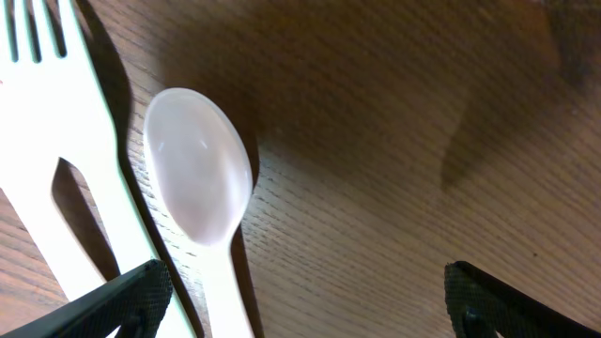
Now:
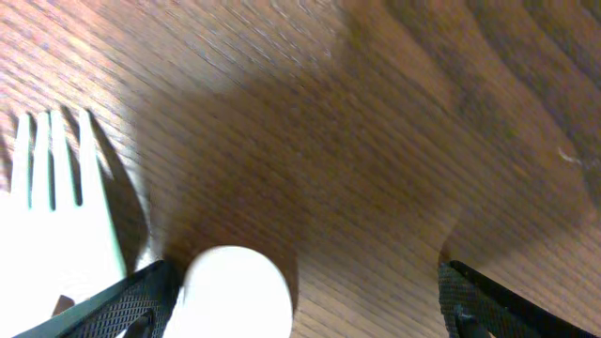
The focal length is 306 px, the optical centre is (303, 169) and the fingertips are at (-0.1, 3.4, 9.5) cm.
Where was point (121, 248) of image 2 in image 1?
[110, 110]
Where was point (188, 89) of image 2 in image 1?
out of view
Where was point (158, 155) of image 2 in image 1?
[136, 12]
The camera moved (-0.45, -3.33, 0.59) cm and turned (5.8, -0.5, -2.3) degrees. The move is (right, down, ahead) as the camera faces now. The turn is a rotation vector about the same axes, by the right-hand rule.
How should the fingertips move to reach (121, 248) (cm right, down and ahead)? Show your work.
Match in image 1: (110, 110)
Lens distortion: small
Corrected for the turn = (110, 110) rotated by (-5.8, 0.5, 2.3) degrees = (118, 134)
Shift in y = 134 - 248 = -114 px
Pixels from centre = 134 - 169 = -35 px
Depth = (focal length * move down - pixels from centre * move ahead) / shift = (306 * (-3.33) - (-35) * 0.59) / (-114) = (-1018.98 - (-20.65)) / (-114) = -998.33 / (-114) = 8.8 cm
Right of the camera = (x - centre x) * depth / focal length = (121 - 303) * 8.8 / 306 = -5.2 cm
Down from the camera = (y - centre y) * depth / focal length = (248 - 169) * 8.8 / 306 = 2.3 cm
Offset = (right, down, depth) - fingertips = (-5.2, 2.3, 8.8) - (-0.1, 3.4, 9.5) = (-5.1, -1.1, -0.7) cm
Between the fingers? no
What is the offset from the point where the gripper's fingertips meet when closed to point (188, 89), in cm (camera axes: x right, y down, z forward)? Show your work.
Match in image 1: out of view, so can't triangulate
Depth ~ 7.8 cm
Right of the camera = (x - centre x) * depth / focal length = (188 - 303) * 7.8 / 306 = -2.9 cm
Down from the camera = (y - centre y) * depth / focal length = (89 - 169) * 7.8 / 306 = -2.0 cm
Offset = (right, down, depth) - fingertips = (-2.9, -2.0, 7.8) - (-0.1, 3.4, 9.5) = (-2.8, -5.4, -1.7) cm
Between the fingers? no
